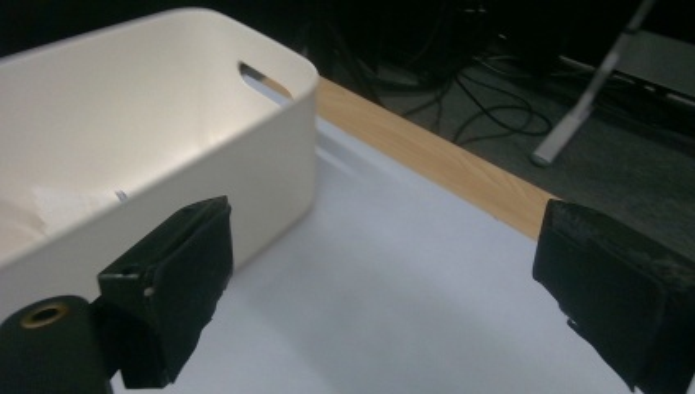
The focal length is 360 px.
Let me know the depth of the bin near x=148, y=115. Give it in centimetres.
35.7 centimetres from the camera.
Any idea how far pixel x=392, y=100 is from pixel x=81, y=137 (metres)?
Roughly 1.384 metres.
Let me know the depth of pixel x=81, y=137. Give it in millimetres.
321 millimetres.
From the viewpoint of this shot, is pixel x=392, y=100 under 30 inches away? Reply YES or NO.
NO
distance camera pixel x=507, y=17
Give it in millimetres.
Maybe 1782 millimetres.
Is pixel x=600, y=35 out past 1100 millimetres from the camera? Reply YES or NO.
YES
